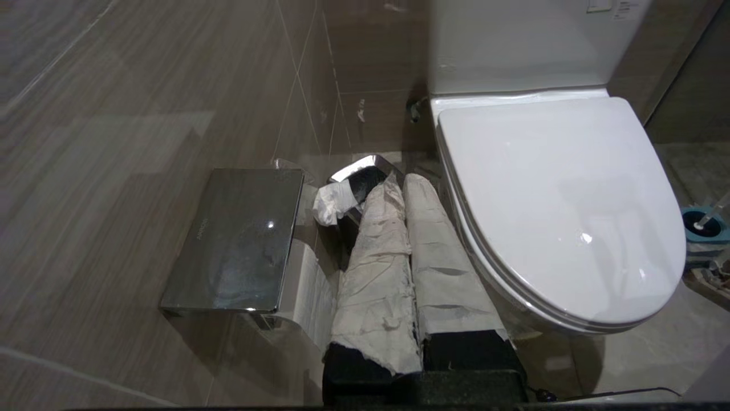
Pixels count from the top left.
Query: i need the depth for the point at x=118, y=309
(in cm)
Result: 27.3 cm
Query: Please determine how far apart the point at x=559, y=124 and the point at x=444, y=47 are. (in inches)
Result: 11.3 in
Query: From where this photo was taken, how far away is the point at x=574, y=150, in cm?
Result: 70.8 cm
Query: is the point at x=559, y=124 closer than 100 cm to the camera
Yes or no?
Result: yes
